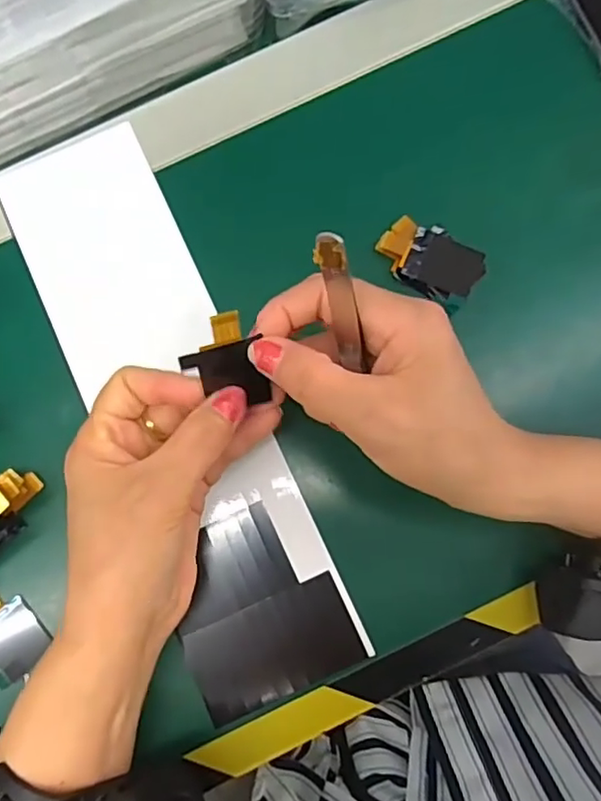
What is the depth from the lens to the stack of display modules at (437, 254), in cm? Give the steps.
Opposite edges: (384, 231), (473, 287)
True size parallel to the image plane ≈ 5.5 cm
Size in the image = √((473 - 384)² + (287 - 231)²) = 105 px
Focal length ≈ 590 px
Distance from the camera = focal length · true size / size in the image = 590 · 5.5 / 105 = 30.9 cm
